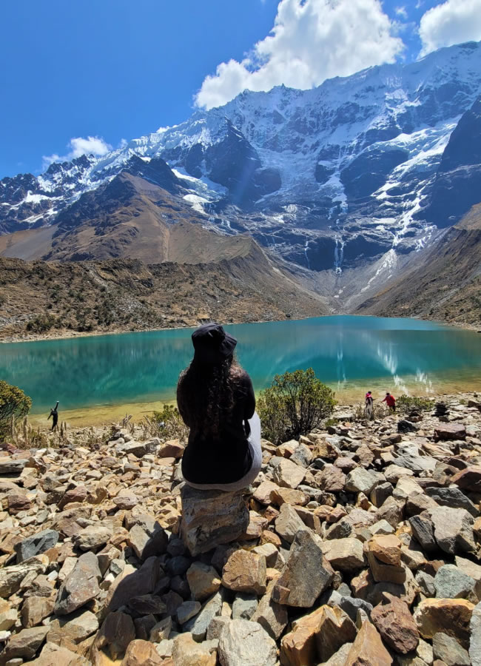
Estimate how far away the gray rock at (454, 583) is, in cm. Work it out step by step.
Opposite edges: (434, 581), (475, 581)
Actual size ≈ 29.7 cm
Size in pixels = 475 − 434 = 41 px
Focal length ≈ 330 px
Distance from the camera = focal length × actual size ÷ size in pixels = 330 × 29.7 ÷ 41 = 239.0 cm
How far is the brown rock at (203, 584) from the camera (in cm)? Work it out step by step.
Opposite edges: (200, 562), (200, 601)
Actual size ≈ 32.0 cm
Size in pixels = 601 − 562 = 39 px
Distance from the camera = focal length × actual size ÷ size in pixels = 330 × 32.0 ÷ 39 = 270.8 cm
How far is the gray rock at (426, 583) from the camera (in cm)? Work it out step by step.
Opposite edges: (424, 571), (427, 596)
Actual size ≈ 18.9 cm
Size in pixels = √((427 − 424)² + (596 − 571)²) = 25 px
Distance from the camera = focal length × actual size ÷ size in pixels = 330 × 18.9 ÷ 25 = 249.5 cm
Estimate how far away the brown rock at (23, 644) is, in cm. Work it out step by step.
Opposite edges: (0, 662), (47, 627)
Actual size ≈ 41.2 cm
Size in pixels = √((47 − 0)² + (662 − 627)²) = 59 px
Distance from the camera = focal length × actual size ÷ size in pixels = 330 × 41.2 ÷ 59 = 230.4 cm
